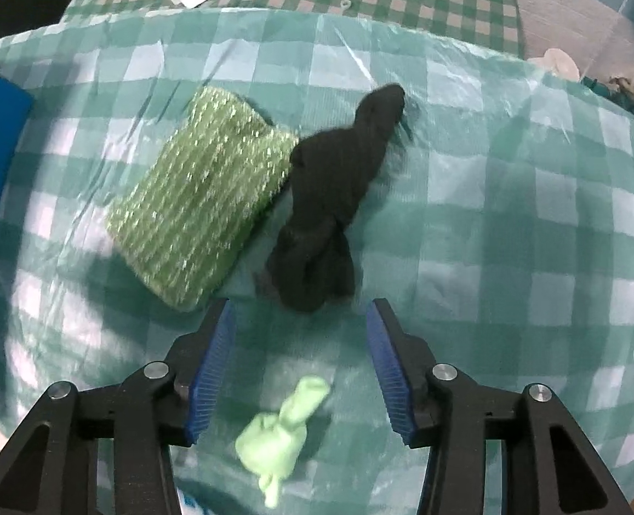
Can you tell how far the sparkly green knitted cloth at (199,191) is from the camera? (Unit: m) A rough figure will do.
0.16 meters.
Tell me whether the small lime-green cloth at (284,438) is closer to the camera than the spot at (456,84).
Yes.
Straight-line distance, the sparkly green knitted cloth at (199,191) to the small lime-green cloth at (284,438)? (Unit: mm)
124 millimeters.
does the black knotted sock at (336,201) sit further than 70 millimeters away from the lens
Yes.
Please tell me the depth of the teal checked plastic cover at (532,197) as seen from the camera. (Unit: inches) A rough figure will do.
6 inches.
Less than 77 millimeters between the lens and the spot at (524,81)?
No.
